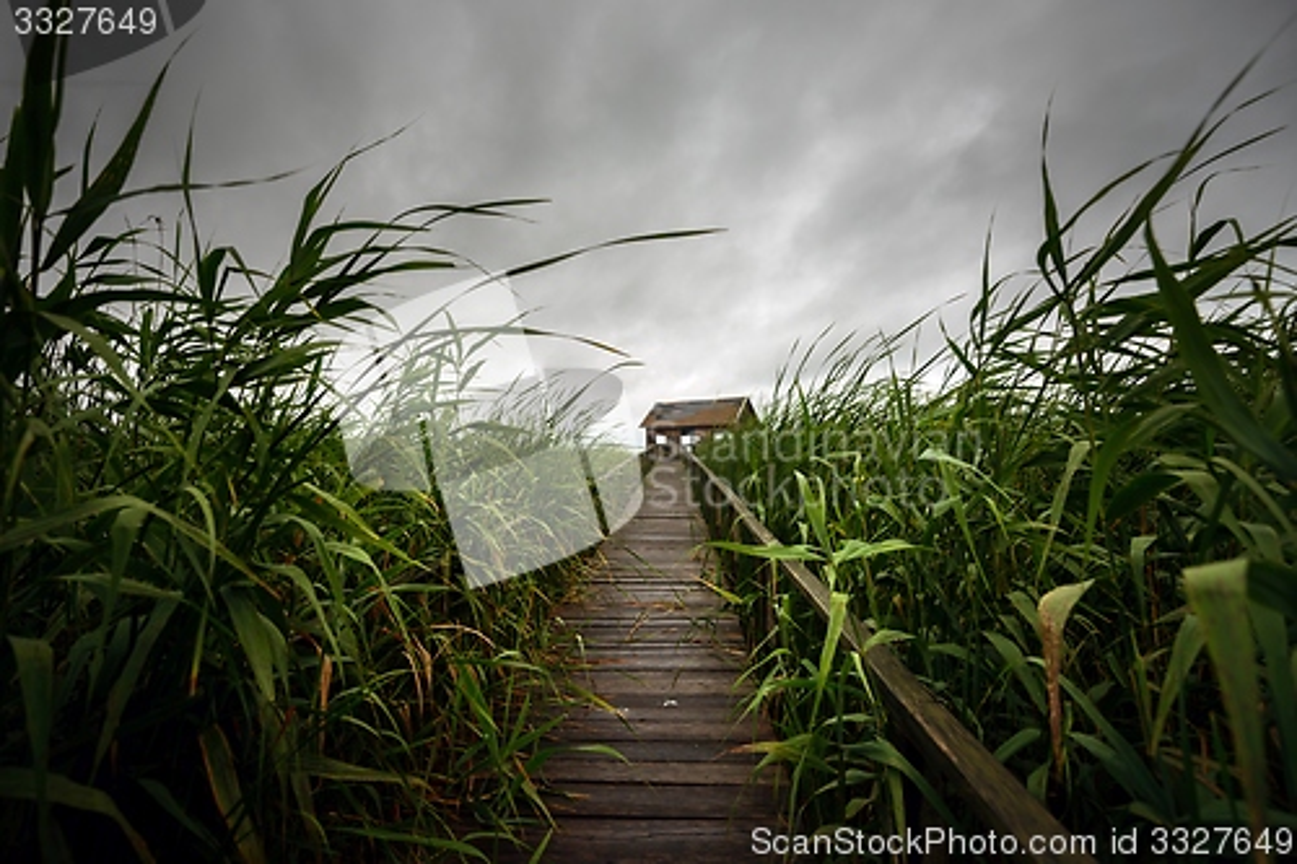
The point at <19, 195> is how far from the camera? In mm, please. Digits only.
1728
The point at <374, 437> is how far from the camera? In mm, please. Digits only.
3601
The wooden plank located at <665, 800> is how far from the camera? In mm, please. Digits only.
3372
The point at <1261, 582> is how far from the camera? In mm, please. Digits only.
1469
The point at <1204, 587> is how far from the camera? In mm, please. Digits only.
1290
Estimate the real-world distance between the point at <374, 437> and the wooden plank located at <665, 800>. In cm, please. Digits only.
210.5
